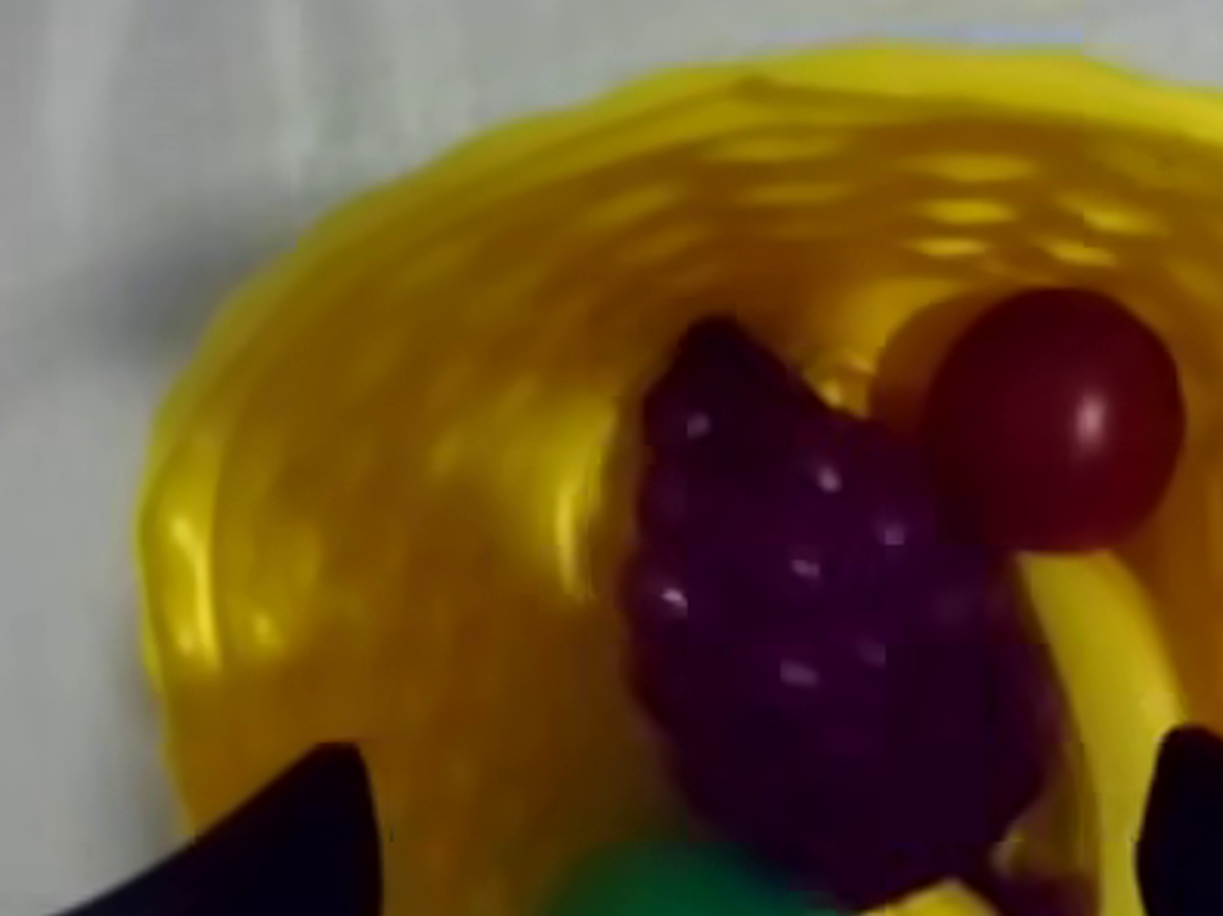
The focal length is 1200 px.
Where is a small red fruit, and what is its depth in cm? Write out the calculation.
Position in the image: (1051, 403)
Opposite edges: (924, 419), (1184, 419)
Span in pixels = 1184 − 924 = 260 px
Physical span ≈ 5.1 cm
Depth = focal length × physical span / span in pixels = 1200 × 5.1 / 260 = 23.5 cm
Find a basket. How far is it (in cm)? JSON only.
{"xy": [812, 193], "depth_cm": 18.9}
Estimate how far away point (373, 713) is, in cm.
20.7
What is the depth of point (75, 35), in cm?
28.6
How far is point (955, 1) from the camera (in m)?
0.25
